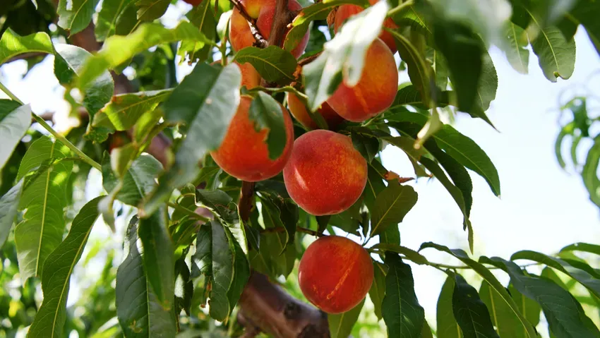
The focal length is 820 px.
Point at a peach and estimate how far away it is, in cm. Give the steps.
Location: (250, 147)
Edges: (243, 179), (251, 97)
Apparent size = √((251 - 243)² + (179 - 97)²) = 82 px
Actual size ≈ 6.5 cm
Depth = focal length × actual size / apparent size = 820 × 6.5 / 82 = 65.0 cm
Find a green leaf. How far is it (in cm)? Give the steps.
Location: (201, 120)
Edges: (150, 212), (231, 63)
Apparent size = √((231 - 150)² + (212 - 63)²) = 170 px
Actual size ≈ 11.1 cm
Depth = focal length × actual size / apparent size = 820 × 11.1 / 170 = 53.5 cm
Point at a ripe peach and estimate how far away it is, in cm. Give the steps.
Location: (325, 173)
Edges: (318, 129), (331, 214)
Apparent size = √((331 - 318)² + (214 - 129)²) = 86 px
Actual size ≈ 7.9 cm
Depth = focal length × actual size / apparent size = 820 × 7.9 / 86 = 75.3 cm
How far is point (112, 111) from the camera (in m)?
0.65
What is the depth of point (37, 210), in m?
0.81
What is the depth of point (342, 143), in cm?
76.1
